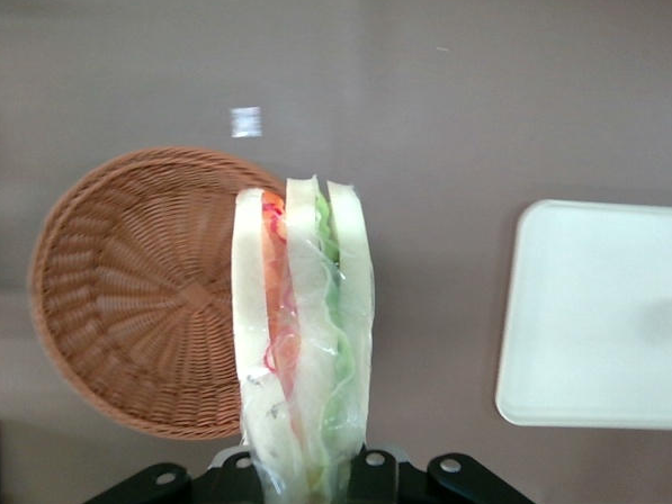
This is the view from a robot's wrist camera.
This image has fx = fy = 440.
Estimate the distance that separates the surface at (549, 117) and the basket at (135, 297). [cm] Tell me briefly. I get 48.2 cm.
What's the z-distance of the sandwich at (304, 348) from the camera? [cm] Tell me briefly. About 11.4 cm from the camera.
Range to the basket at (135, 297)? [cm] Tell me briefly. About 46.2 cm from the camera.
